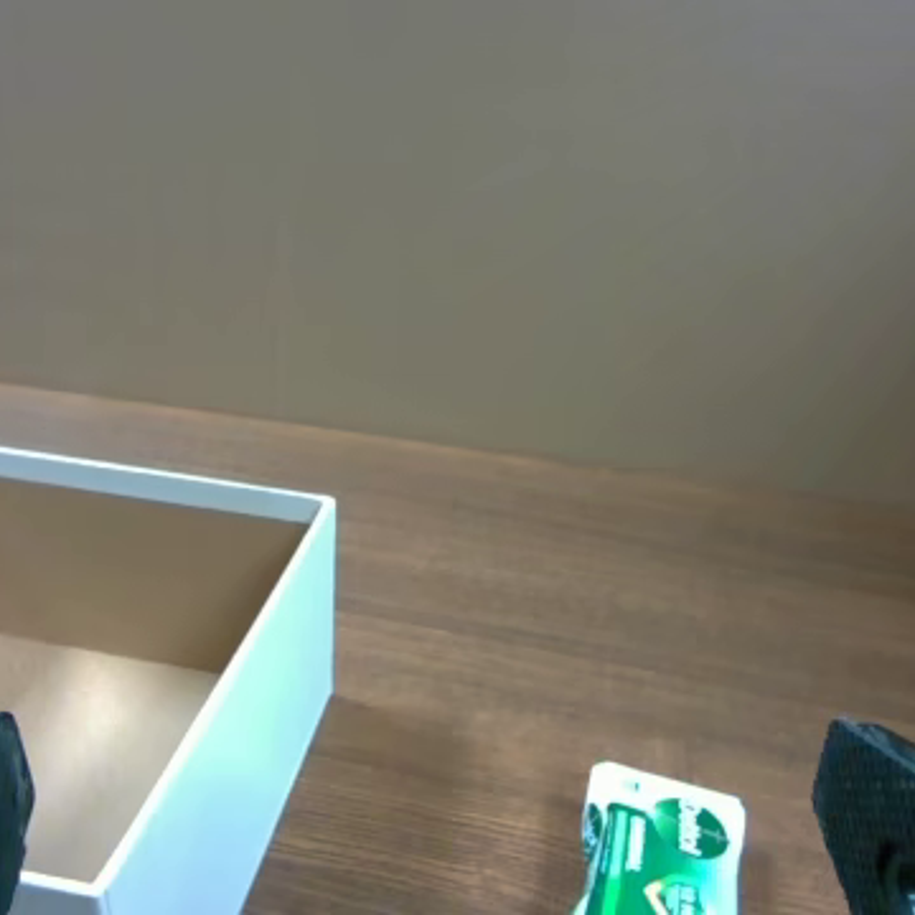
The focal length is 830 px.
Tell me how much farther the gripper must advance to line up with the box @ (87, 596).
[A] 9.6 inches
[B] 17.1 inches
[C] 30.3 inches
A
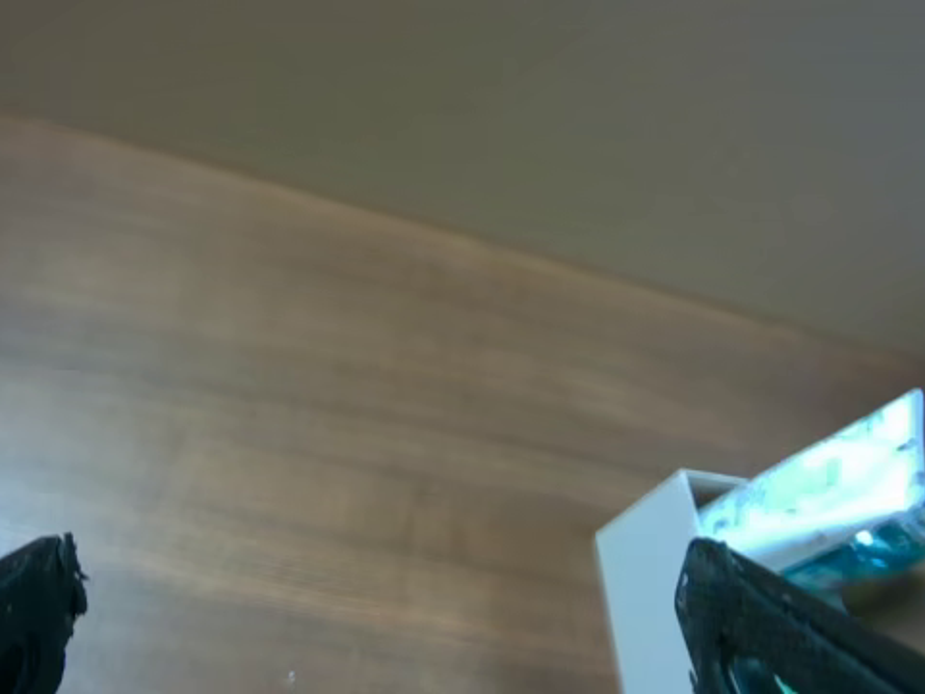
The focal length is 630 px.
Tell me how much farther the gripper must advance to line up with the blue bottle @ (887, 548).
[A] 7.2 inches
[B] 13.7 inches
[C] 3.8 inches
A
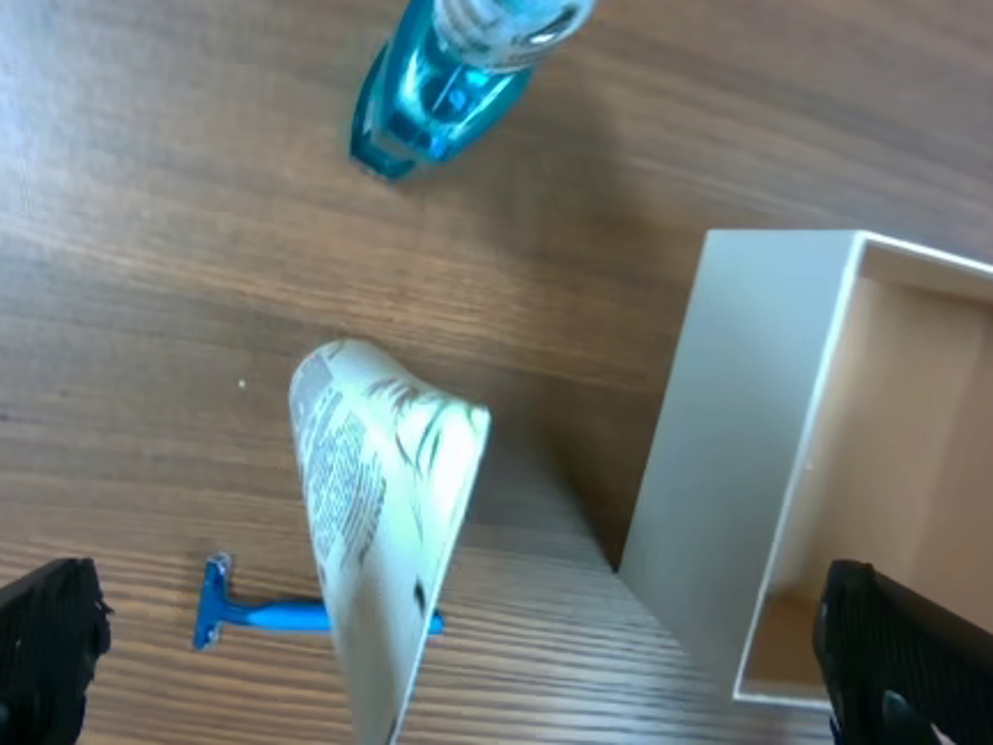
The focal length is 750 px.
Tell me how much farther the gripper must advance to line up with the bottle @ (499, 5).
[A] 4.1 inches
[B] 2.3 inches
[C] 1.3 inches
A
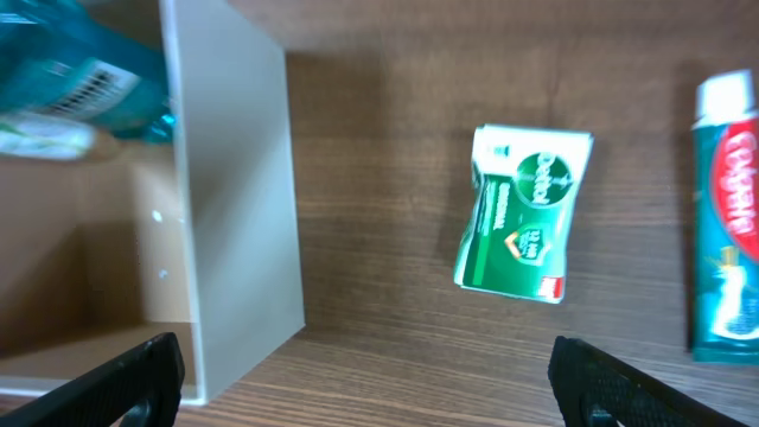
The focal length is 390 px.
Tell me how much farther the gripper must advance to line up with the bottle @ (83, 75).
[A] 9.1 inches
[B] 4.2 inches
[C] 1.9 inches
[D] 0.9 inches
B
